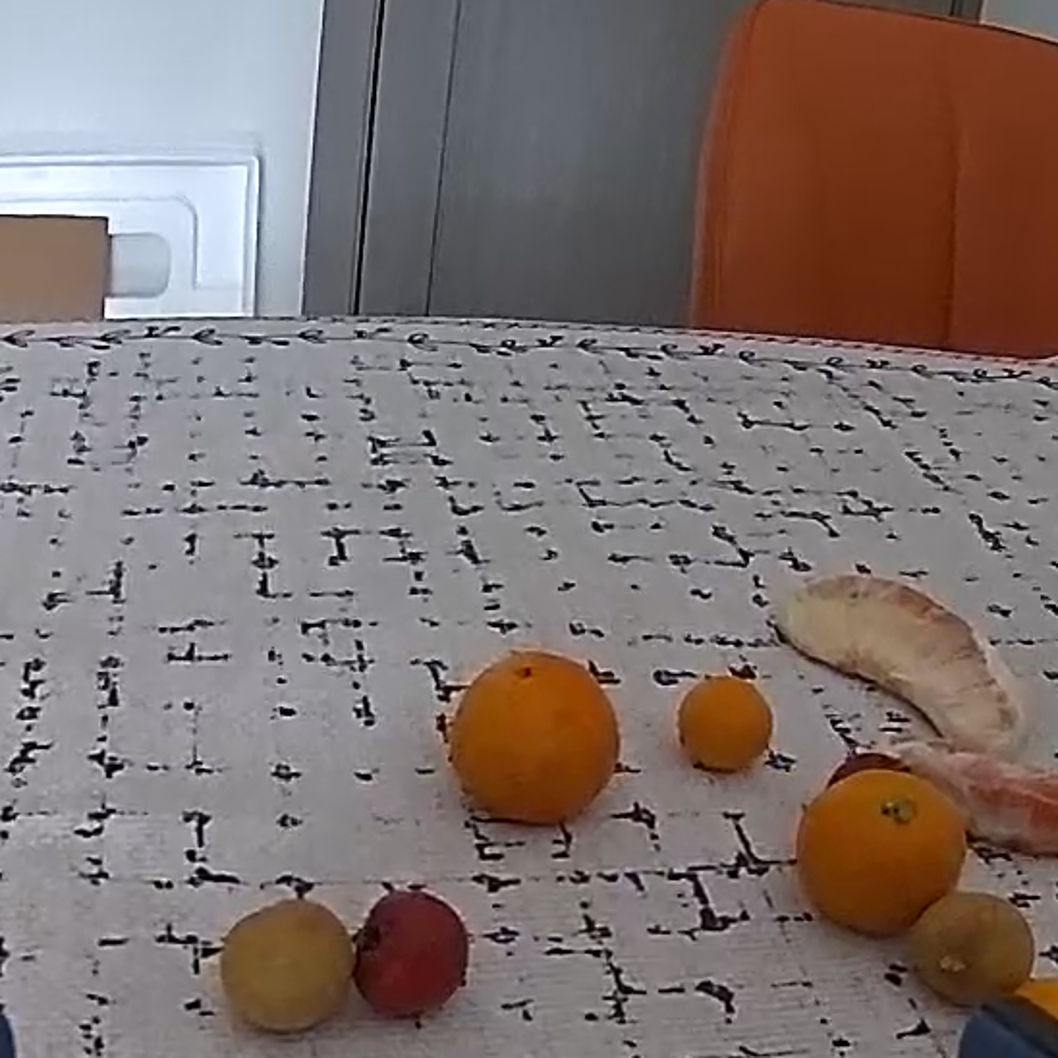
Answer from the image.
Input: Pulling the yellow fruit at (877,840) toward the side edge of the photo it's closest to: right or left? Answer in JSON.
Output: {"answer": "right"}
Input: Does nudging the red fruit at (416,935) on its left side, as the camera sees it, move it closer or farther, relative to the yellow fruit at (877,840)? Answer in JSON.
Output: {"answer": "closer"}
